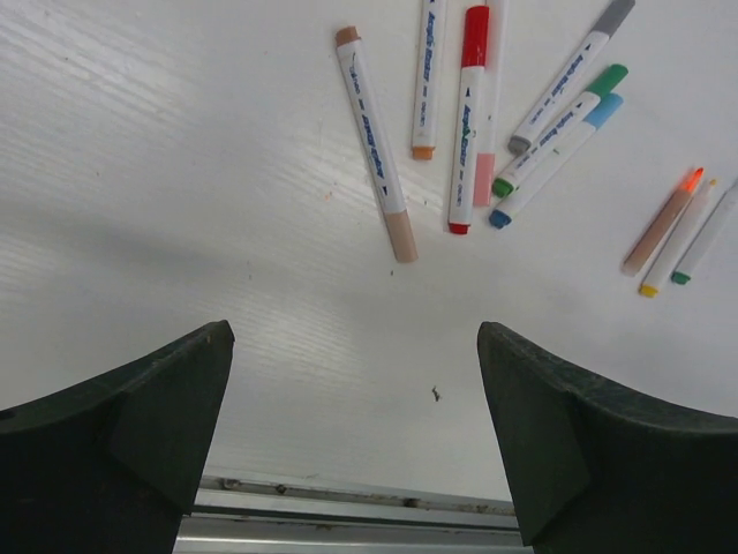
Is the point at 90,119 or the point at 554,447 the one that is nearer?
the point at 554,447

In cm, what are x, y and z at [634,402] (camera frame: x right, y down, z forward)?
(4.7, 2.1, 8.1)

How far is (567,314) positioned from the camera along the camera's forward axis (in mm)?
335

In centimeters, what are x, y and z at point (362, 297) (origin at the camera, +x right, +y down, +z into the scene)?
(-0.5, 0.8, 25.6)

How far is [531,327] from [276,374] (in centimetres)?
18.3

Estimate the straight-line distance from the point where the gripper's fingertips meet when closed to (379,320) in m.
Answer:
0.12

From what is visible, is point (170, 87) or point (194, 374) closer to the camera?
point (194, 374)

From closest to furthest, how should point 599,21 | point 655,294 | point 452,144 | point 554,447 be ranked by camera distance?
point 554,447
point 452,144
point 599,21
point 655,294

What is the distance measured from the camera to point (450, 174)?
26.2cm

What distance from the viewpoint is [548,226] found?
0.999ft

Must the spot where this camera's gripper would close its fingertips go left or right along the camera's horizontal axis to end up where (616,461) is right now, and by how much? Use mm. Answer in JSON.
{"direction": "right", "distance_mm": 43}

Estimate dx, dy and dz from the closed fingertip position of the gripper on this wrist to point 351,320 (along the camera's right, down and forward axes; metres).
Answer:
(-0.006, 0.005, 0.108)

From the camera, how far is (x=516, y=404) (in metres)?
0.12

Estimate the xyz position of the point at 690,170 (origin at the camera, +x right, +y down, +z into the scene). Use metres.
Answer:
(0.253, -0.090, 0.356)

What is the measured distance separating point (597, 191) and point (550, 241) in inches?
2.08

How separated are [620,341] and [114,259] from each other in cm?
36.8

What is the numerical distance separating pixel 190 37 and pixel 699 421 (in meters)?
0.22

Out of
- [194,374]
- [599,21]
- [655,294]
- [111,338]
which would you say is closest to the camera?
[194,374]

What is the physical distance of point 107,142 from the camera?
186 millimetres

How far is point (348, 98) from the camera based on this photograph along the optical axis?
225mm

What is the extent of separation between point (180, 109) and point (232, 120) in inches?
0.87

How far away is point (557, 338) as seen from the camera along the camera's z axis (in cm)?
33.6

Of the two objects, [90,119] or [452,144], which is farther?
[452,144]

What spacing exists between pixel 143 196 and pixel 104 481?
14.7 cm

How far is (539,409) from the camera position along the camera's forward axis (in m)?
0.10

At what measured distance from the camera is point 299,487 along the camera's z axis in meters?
0.28

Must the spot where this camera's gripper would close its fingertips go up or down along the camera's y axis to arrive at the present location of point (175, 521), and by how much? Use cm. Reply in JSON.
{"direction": "down", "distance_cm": 4.2}
